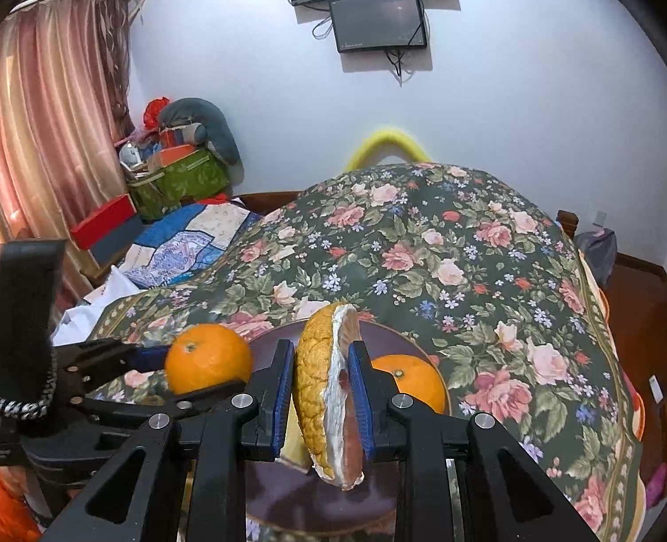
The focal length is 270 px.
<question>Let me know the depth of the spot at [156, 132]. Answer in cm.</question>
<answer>129.6 centimeters or so.</answer>
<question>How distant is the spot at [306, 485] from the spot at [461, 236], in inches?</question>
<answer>~14.4 inches</answer>
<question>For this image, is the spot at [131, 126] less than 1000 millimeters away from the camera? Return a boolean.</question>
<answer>false</answer>
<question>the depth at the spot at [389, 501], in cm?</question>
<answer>The spot at [389, 501] sits about 12.0 centimeters away.</answer>
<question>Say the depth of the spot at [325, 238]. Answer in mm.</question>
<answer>Roughly 428 millimeters.</answer>
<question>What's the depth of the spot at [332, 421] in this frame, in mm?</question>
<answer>About 87 millimeters from the camera.</answer>
